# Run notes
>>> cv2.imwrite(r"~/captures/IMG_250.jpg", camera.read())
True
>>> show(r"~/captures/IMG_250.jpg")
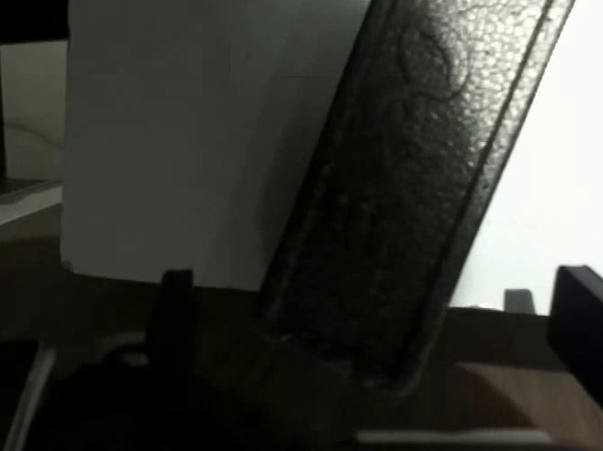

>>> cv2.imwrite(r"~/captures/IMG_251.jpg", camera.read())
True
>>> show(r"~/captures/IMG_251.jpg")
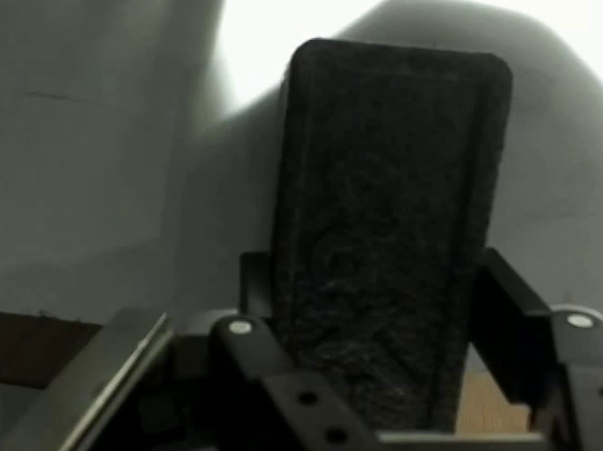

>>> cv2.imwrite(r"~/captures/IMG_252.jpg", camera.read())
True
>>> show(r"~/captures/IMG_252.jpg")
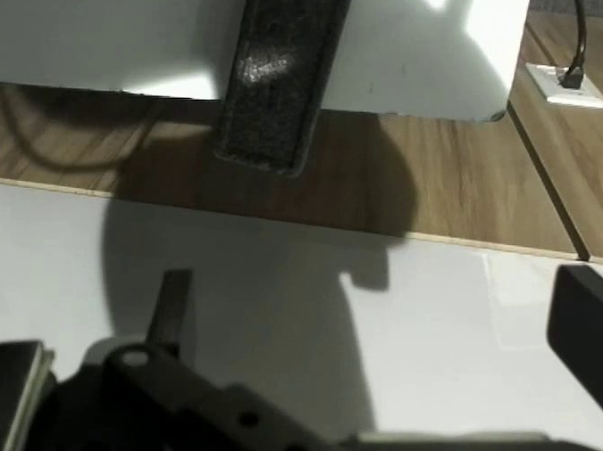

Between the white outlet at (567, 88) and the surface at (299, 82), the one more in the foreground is the surface at (299, 82).
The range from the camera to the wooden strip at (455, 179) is 68.3 cm.
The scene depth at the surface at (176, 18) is 35.8 cm.
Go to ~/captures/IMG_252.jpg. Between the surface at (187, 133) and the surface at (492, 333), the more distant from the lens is the surface at (187, 133).
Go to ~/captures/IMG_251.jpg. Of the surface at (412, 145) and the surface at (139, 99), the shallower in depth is the surface at (412, 145).
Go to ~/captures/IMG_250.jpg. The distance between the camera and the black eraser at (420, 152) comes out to 18.6 cm.
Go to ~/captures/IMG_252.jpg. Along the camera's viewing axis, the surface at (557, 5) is 127.5 cm out.
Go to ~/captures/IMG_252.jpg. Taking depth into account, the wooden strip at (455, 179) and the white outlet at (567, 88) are 37.0 cm apart.
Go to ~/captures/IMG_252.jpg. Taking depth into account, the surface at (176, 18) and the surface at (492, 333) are 31.5 cm apart.
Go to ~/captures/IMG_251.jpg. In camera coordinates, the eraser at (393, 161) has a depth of 15.3 cm.
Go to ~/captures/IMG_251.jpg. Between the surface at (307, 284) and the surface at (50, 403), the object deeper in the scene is the surface at (307, 284).
